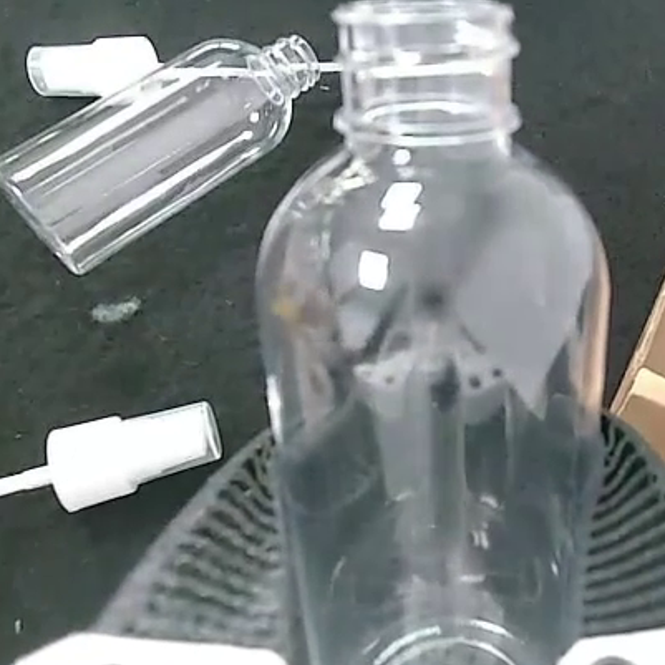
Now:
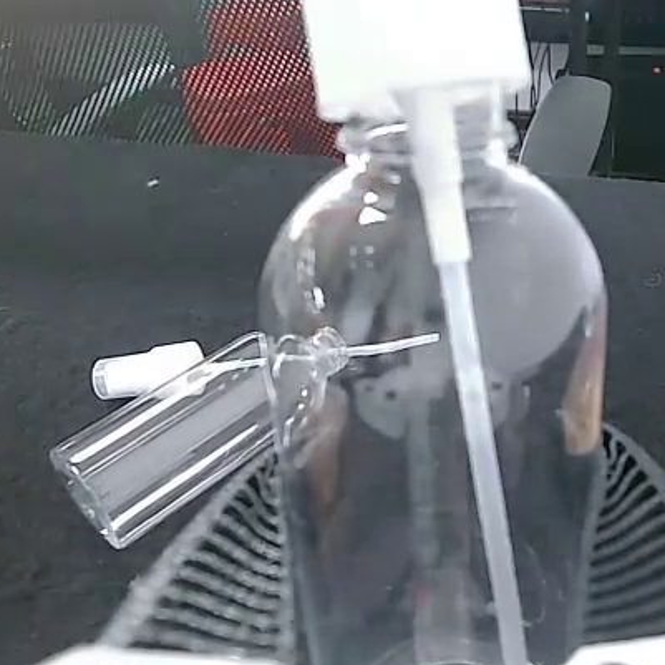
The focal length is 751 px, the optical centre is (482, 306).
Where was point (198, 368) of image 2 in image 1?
[154, 77]
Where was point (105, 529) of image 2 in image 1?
[59, 253]
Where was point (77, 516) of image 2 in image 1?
[28, 231]
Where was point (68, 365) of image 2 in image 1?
[0, 44]
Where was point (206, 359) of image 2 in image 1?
[163, 65]
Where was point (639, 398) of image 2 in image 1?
[639, 165]
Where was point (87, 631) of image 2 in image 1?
[52, 354]
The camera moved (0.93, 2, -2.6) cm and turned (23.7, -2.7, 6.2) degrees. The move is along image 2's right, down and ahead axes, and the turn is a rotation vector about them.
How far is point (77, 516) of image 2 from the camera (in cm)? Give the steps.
Same point in image 1: (28, 231)
Lens distortion: small
Without the rotation = (28, 231) rotated by (-23.7, 2.7, -6.2) degrees = (62, 598)
Parallax in y = 598 − 516 = 82 px
Pixels from centre = 598 − 306 = 292 px
Depth = (focal length × move down − pixels from centre × move ahead) ÷ parallax = (751 × 2 − 292 × (-2.6)) ÷ 82 = (1502 − (-759.2)) ÷ 82 = 2261.2 ÷ 82 = 27.6 cm
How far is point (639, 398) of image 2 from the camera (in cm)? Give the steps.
Same point in image 1: (639, 165)
Lens distortion: small
Without the rotation = (639, 165) rotated by (-23.7, 2.7, -6.2) degrees = (678, 461)
Parallax in y = 461 − 398 = 63 px
Pixels from centre = 461 − 306 = 155 px
Depth = (focal length × move down − pixels from centre × move ahead) ÷ parallax = (751 × 2 − 155 × (-2.6)) ÷ 63 = (1502 − (-403)) ÷ 63 = 1905 ÷ 63 = 30.2 cm
